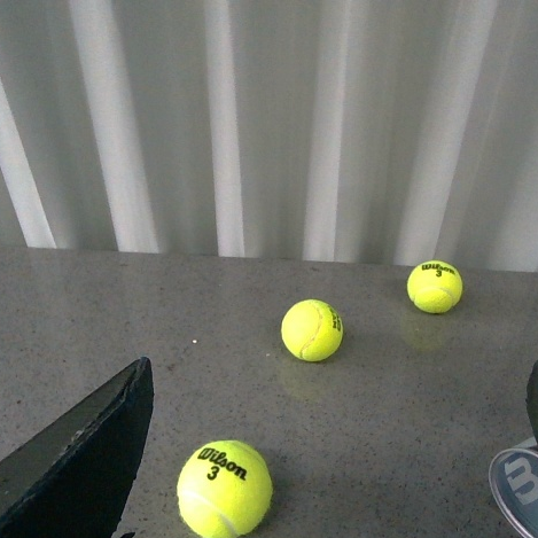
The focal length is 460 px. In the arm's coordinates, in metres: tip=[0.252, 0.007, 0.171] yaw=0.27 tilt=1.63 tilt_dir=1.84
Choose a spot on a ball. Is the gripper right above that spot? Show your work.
Ball: pixel (224, 482)
Spot straight below the gripper: below the image
Error right in the image ≈ -0.050 m
Error up in the image ≈ 0.134 m
Image right, in the arm's axes = (cos(yaw), sin(yaw)) = (cos(0.27), sin(0.27)) = (0.964, 0.267)
Image up, in the arm's axes = (-sin(yaw), cos(yaw)) = (-0.267, 0.964)
Move = error right * image right + error up * image up = -0.050 * (0.964, 0.267) + 0.134 * (-0.267, 0.964) = (-0.084, 0.116) m
Target = tip + move = (0.252, 0.007) + (-0.084, 0.116) = (0.168, 0.123) m
Length of the move = sqrt((-0.084)^2 + 0.116^2) = 0.143 m
Lined up (within 0.02 m)? 0.143 >= 0.02, so no
